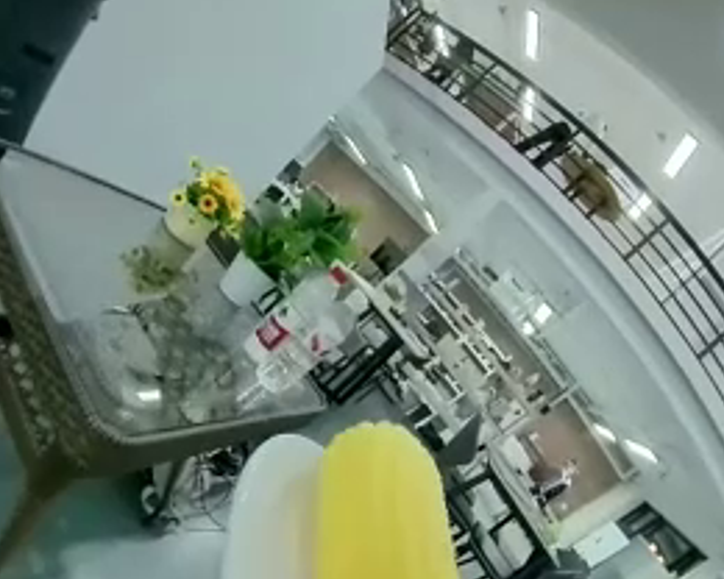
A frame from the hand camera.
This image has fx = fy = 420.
- Tell me if the spot at pixel (302,224) is nearer to the camera than 2 meters. Answer in JSON.
- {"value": true}
- How far are the spot at pixel (483,190) and the spot at pixel (310,535) from each other (m)? Answer in JSON.
- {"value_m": 5.36}
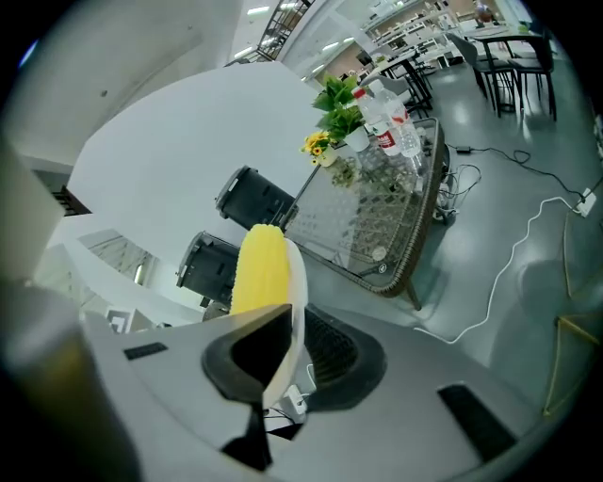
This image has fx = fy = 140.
- Tell me if the spot at pixel (171,276) is nearer to the camera than 0.7 meters. Answer in JSON.
- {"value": false}
- How far are the spot at pixel (212,265) and the spot at pixel (193,266) from each other (m)? Answer in JSON.
- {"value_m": 0.18}
